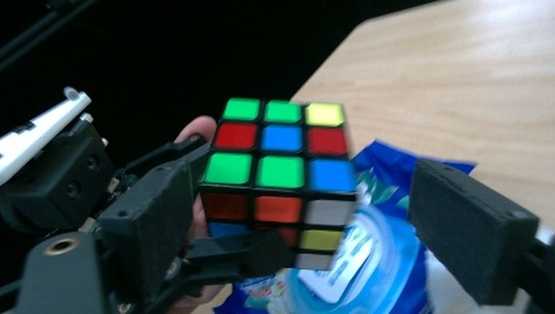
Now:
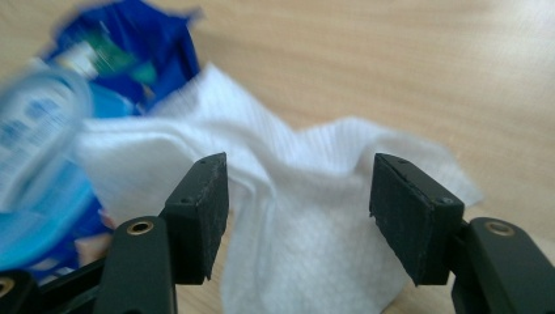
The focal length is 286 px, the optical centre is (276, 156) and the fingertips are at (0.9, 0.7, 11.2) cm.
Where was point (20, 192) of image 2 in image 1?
[344, 289]
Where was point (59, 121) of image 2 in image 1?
[367, 240]
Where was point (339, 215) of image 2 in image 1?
out of view
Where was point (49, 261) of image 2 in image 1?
out of view
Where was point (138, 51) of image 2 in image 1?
[400, 186]
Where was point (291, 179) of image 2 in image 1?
out of view
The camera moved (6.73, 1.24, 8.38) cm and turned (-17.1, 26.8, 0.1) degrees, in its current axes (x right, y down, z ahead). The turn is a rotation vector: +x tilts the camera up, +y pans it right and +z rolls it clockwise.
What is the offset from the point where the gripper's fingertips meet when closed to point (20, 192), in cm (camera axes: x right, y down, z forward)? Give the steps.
Same point in image 1: (344, 289)
Lens distortion: small
Without the rotation = (344, 289) rotated by (17.1, -26.8, -0.1) degrees = (207, 194)
Disparity in x = 207 - 20 = 187 px
Pixels from centre = 207 - 276 = -69 px
Depth = (focal length · move right - pixels from centre · move ahead) / disparity = (286 · 6.73 - (-69) · 8.38) / 187 = (1924.78 - (-578.22)) / 187 = 2503 / 187 = 13.4 cm
Right of the camera ≈ -12.2 cm
Down from the camera ≈ 1.7 cm
Offset = (right, down, depth) - fingertips = (-12.2, 1.7, 13.4) - (0.9, 0.7, 11.2) = (-13.1, 1.0, 2.2) cm
Is that point where the fingertips would close? no
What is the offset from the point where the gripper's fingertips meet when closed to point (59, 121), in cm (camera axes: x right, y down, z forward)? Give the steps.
Same point in image 1: (367, 240)
Lens distortion: small
Without the rotation = (367, 240) rotated by (17.1, -26.8, -0.1) degrees = (228, 150)
Disparity in x = 228 - 59 = 169 px
Pixels from centre = 228 - 276 = -48 px
Depth = (focal length · move right - pixels from centre · move ahead) / disparity = (286 · 6.73 - (-48) · 8.38) / 169 = (1924.78 - (-402.24)) / 169 = 2327.02 / 169 = 13.8 cm
Right of the camera = (x - centre x) · depth / focal length = (59 - 276) · 13.8 / 286 = -10.5 cm
Down from the camera = (y - centre y) · depth / focal length = (121 - 156) · 13.8 / 286 = -1.7 cm
Offset = (right, down, depth) - fingertips = (-10.5, -1.7, 13.8) - (0.9, 0.7, 11.2) = (-11.4, -2.4, 2.6) cm
Is that point where the fingertips would close? no
